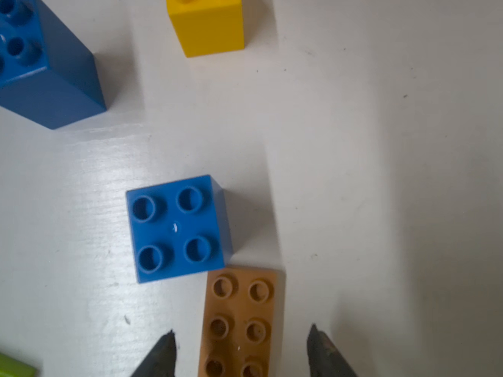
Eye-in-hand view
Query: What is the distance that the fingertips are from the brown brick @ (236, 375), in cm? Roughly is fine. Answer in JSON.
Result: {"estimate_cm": 2}
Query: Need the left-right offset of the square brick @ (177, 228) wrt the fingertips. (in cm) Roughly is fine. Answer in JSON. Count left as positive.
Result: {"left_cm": 2}
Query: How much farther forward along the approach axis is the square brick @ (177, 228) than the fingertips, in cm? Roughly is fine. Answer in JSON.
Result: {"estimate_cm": 2}
